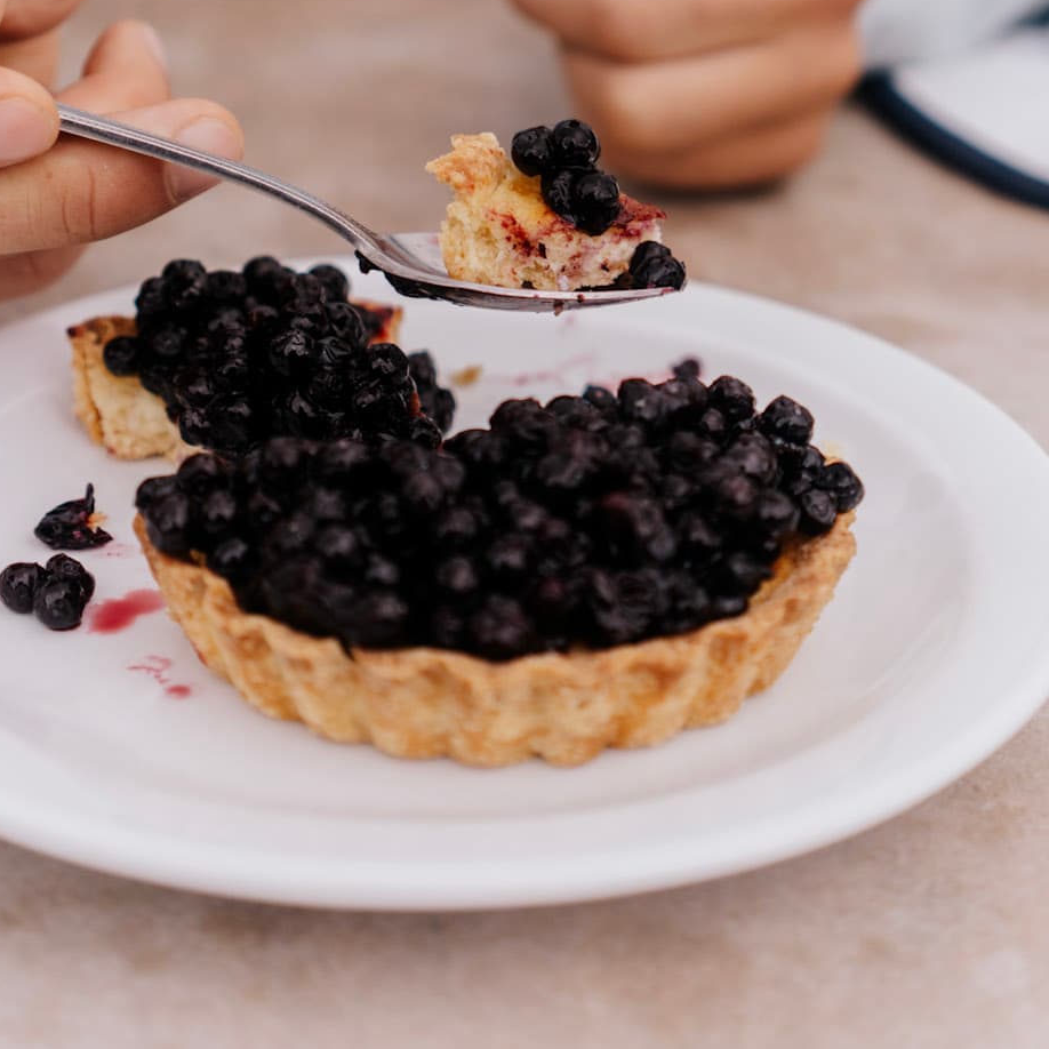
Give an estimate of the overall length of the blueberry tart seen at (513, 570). At its longest, the blueberry tart seen at (513, 570) measures roughly 9.3 cm.
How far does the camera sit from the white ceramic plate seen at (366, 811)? The white ceramic plate seen at (366, 811) appears at a camera distance of 31.8 cm.
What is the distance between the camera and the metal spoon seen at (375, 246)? The metal spoon seen at (375, 246) is at a depth of 40.7 cm.
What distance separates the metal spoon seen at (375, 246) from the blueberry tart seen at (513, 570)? The direct distance between the metal spoon seen at (375, 246) and the blueberry tart seen at (513, 570) works out to 9.8 cm.
